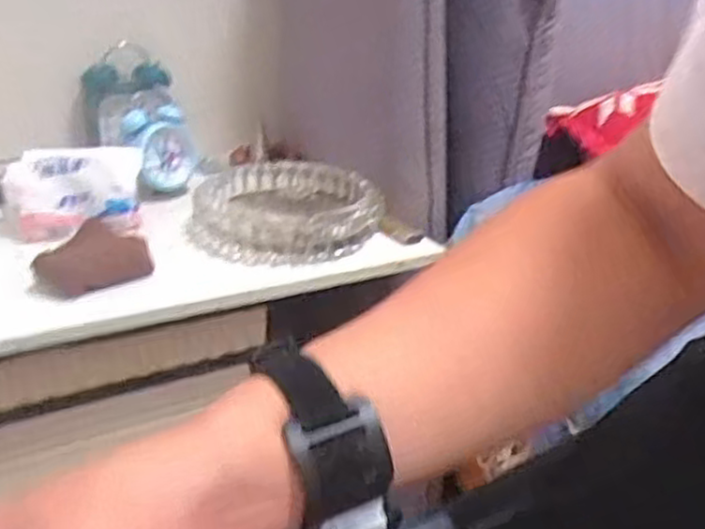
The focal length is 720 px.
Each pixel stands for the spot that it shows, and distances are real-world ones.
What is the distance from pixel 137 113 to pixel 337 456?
576mm

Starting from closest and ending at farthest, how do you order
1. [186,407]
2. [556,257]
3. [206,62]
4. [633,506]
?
[556,257] → [633,506] → [186,407] → [206,62]

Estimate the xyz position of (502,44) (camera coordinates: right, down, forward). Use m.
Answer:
(0.156, -0.230, 0.768)

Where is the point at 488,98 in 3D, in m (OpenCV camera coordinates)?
(0.144, -0.176, 0.777)

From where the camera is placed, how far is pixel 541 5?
771 millimetres

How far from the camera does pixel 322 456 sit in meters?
0.266

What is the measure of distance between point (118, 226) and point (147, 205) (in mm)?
77

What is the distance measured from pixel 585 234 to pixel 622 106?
510mm

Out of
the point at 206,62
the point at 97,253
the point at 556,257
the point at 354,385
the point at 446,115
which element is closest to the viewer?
the point at 354,385

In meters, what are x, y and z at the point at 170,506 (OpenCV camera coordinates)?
(-0.060, 0.079, 0.230)

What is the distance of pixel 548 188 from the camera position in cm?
34.8

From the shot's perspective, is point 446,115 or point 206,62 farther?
point 206,62

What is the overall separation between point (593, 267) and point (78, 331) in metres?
0.403

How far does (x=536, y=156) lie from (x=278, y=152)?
1.108 feet

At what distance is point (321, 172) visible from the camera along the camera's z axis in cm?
78.2

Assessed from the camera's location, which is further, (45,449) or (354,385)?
(45,449)

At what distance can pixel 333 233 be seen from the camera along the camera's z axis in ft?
2.176

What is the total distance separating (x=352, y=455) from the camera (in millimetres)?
270

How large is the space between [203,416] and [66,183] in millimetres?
482

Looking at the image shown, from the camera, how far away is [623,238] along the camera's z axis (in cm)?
32.3

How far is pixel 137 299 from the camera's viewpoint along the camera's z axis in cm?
58.5

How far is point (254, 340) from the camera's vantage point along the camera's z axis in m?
0.693

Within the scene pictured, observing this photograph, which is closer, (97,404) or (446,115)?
(97,404)
